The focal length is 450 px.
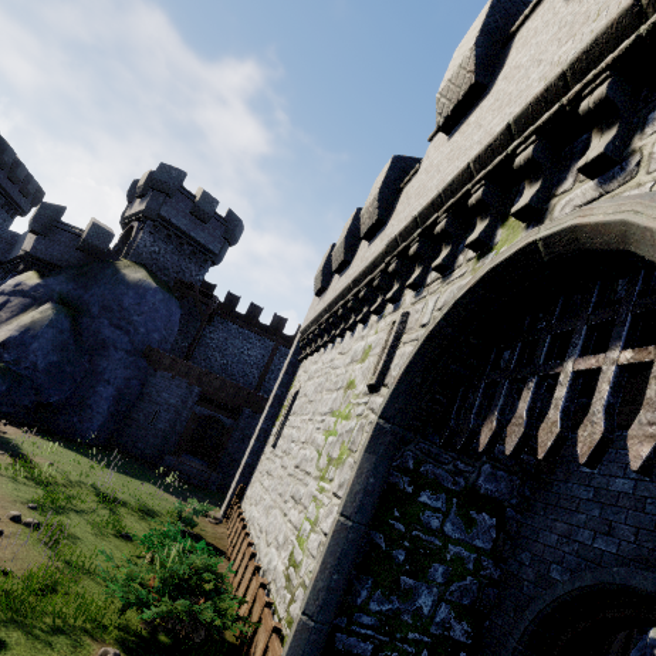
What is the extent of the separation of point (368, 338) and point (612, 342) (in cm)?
622

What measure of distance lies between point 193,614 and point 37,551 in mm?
3790

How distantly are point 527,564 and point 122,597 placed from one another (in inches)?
239

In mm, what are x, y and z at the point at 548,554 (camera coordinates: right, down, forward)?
(3018, 3121, 6004)

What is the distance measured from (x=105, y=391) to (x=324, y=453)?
18021 millimetres

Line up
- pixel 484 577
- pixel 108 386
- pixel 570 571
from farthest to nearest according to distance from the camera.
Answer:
pixel 108 386 → pixel 484 577 → pixel 570 571

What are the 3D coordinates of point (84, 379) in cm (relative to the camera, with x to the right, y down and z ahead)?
(-1241, 273, 2275)

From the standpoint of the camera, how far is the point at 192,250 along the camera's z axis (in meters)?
31.9

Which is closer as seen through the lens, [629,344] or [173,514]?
[629,344]

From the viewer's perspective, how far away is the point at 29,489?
39.4ft

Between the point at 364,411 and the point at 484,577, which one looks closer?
the point at 484,577

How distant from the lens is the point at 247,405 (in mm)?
26042

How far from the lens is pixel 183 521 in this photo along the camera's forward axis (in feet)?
45.1

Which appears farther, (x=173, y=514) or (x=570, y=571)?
(x=173, y=514)

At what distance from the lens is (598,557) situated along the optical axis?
17.5 ft

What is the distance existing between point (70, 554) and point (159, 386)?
1692 centimetres

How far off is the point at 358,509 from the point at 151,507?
1135 centimetres

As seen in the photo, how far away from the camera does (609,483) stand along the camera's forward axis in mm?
5700

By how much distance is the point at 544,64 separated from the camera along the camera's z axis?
589 centimetres

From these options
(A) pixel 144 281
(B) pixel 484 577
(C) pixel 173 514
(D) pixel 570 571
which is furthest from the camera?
(A) pixel 144 281

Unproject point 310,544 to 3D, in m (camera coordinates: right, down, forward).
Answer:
(-0.31, 3.68, 7.35)

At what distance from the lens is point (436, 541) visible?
21.0 ft

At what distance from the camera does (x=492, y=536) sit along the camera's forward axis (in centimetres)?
664
